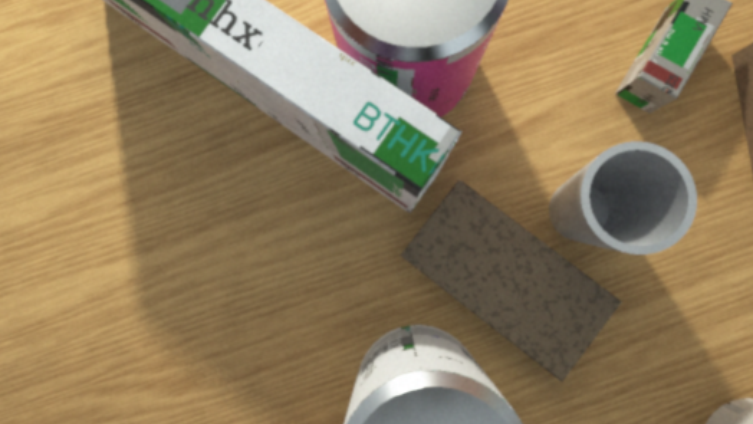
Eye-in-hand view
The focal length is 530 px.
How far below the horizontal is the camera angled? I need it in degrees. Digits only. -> 85
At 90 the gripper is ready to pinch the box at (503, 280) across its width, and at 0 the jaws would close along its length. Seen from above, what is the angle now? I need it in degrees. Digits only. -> 37
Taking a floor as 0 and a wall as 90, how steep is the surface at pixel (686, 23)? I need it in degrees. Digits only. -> 0
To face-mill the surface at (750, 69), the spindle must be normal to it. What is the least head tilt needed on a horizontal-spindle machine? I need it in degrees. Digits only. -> 0
